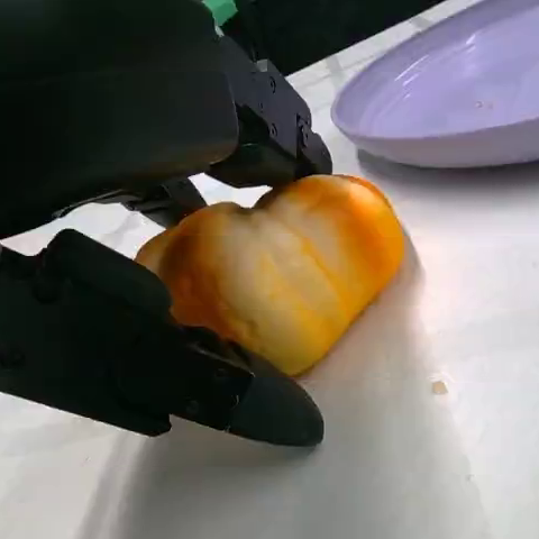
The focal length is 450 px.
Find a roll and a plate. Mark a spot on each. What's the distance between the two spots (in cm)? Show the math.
Roll: pixel (274, 275), depth ≈ 12.1 cm
Plate: pixel (476, 91), depth ≈ 23.4 cm
Difference across the image ≈ 15.1 cm
Depth difference = 23.4 - 12.1 = 11.3 cm
Distance = √(difference across the image² + depth difference²) = √(15.1² + 11.3²) = 18.9 cm
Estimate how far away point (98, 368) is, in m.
0.084
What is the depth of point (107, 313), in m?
0.084
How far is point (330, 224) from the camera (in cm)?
12.9
